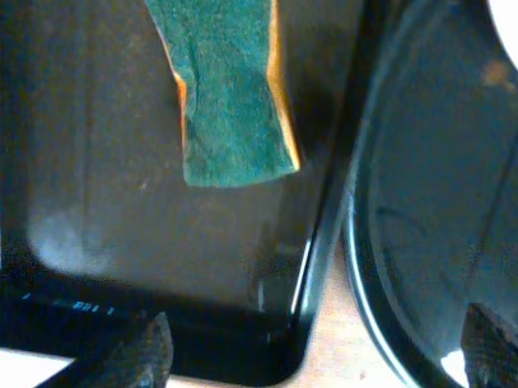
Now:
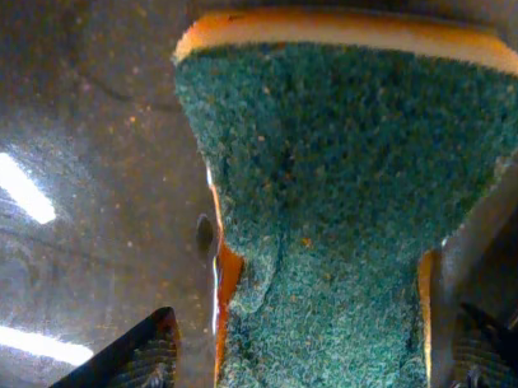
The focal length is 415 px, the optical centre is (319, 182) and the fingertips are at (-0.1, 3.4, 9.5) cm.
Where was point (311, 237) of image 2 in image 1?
[201, 48]
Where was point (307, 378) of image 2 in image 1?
[221, 135]
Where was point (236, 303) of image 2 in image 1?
[187, 110]
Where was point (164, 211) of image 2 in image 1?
[152, 92]
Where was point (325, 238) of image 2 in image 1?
[207, 47]
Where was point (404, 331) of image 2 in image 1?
[265, 109]
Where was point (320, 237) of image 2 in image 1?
[205, 47]
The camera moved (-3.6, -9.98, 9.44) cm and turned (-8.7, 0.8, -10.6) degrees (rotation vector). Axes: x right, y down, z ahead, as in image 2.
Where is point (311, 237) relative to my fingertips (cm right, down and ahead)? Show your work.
Match in image 1: (201, 48)
Lens distortion: small
With the camera's turn undone = (201, 48) rotated by (8.7, -0.8, 10.6) degrees = (221, -48)
Shift in y = -48 - 237 = -285 px
Pixels from centre = -48 - 182 = -230 px
Depth = (focal length * move down - pixels from centre * move ahead) / shift = (415 * (-9.98) - (-230) * 9.44) / (-285) = (-4141.7 - (-2171.2)) / (-285) = -1970.5 / (-285) = 6.9 cm
Right of the camera = (x - centre x) * depth / focal length = (311 - 319) * 6.9 / 415 = -0.1 cm
Down from the camera = (y - centre y) * depth / focal length = (237 - 182) * 6.9 / 415 = 0.9 cm
From the fingertips = (right, down, depth) - fingertips = (-0.1, 0.9, 6.9) - (-0.1, 3.4, 9.5) = (0.0, -2.5, -2.6) cm
Would the fingertips close on that exact spot? no
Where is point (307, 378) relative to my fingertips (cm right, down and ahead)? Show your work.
Match in image 1: (221, 135)
Lens distortion: small
With the camera's turn undone = (221, 135) rotated by (8.7, -0.8, 10.6) degrees = (228, 51)
Shift in y = 51 - 378 = -327 px
Pixels from centre = 51 - 182 = -131 px
Depth = (focal length * move down - pixels from centre * move ahead) / shift = (415 * (-9.98) - (-131) * 9.44) / (-327) = (-4141.7 - (-1236.64)) / (-327) = -2905.06 / (-327) = 8.9 cm
Right of the camera = (x - centre x) * depth / focal length = (307 - 319) * 8.9 / 415 = -0.3 cm
Down from the camera = (y - centre y) * depth / focal length = (378 - 182) * 8.9 / 415 = 4.2 cm
From the fingertips = (right, down, depth) - fingertips = (-0.3, 4.2, 8.9) - (-0.1, 3.4, 9.5) = (-0.2, 0.8, -0.6) cm
Would the fingertips close on that exact spot? yes
